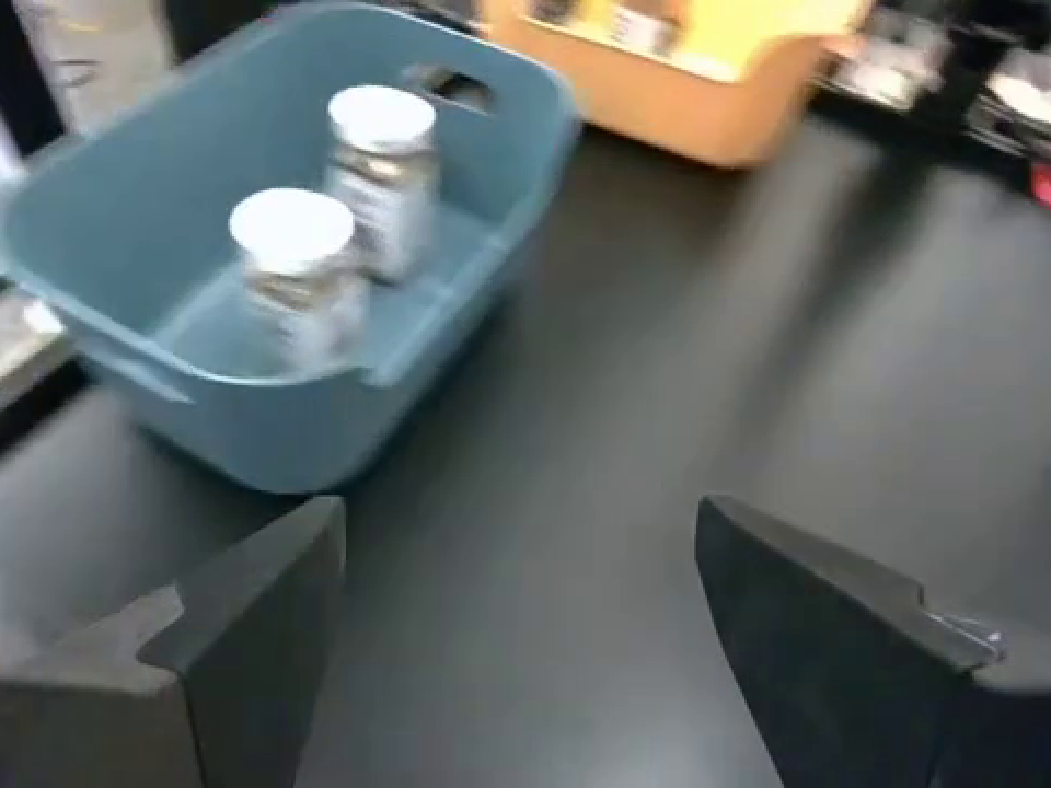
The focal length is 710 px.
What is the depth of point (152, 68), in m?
2.232
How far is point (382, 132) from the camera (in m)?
0.370
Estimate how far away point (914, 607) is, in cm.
6.9
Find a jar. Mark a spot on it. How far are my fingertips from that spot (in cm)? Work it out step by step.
Where the fingertips would meet: at (525, 525), depth ~ 11.0 cm
Jar: at (382, 176), depth ~ 38.7 cm
Ahead = object depth - fingertip depth = 38.7 - 11.0 = 27.7 cm
Right of the fingertips ~ -5.2 cm
Down from the fingertips ~ -14.2 cm
Distance = sqrt(ahead**2 + right**2 + down**2) = sqrt(27.7**2 + (-5.2)**2 + (-14.2)**2) = 31.6 cm
